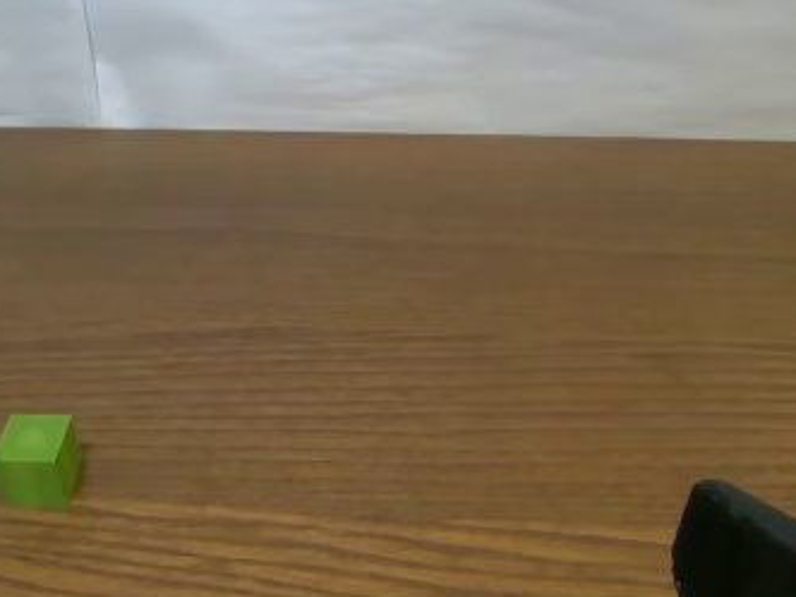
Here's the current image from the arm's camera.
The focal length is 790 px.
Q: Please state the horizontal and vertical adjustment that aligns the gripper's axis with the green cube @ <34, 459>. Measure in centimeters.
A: 10.2 left and 13.3 down
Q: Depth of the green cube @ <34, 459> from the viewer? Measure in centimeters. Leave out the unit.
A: 30.6
